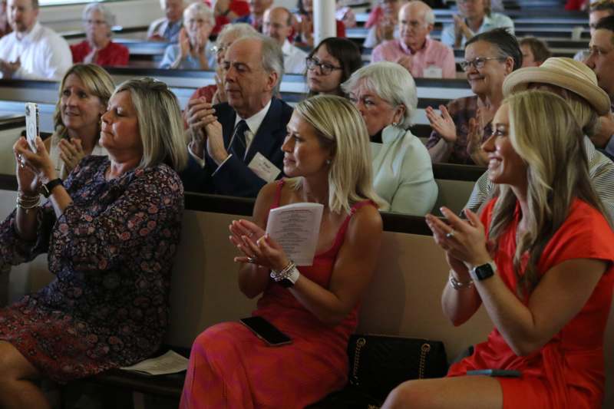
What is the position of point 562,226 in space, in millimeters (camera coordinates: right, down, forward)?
(570, 50, 4062)

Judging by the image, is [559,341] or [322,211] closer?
[559,341]

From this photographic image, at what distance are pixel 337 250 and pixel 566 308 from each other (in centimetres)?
119

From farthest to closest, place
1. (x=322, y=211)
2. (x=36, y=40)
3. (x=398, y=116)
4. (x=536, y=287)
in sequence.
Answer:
(x=36, y=40) > (x=398, y=116) > (x=322, y=211) > (x=536, y=287)

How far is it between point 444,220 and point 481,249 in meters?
0.99

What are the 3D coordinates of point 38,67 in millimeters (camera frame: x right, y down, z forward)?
(-2231, -1136, 15125)

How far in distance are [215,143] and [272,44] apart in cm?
107

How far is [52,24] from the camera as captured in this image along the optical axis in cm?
2097

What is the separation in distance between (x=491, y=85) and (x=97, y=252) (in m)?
2.70

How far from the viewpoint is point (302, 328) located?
5.03 m

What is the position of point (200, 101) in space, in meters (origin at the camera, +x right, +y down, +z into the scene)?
(-0.39, -0.38, 6.74)

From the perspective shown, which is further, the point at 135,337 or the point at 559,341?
the point at 135,337

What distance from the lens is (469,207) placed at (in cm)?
579

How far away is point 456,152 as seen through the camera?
7.47 m

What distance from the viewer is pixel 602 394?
13.7 feet

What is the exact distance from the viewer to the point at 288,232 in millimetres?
4719

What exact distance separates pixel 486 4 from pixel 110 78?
924cm

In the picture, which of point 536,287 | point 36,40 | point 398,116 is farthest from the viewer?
point 36,40

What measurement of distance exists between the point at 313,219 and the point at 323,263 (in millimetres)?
298

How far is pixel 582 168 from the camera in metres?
4.09

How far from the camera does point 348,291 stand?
192 inches

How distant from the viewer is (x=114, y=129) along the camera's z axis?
5648 mm

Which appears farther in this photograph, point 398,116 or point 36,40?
point 36,40
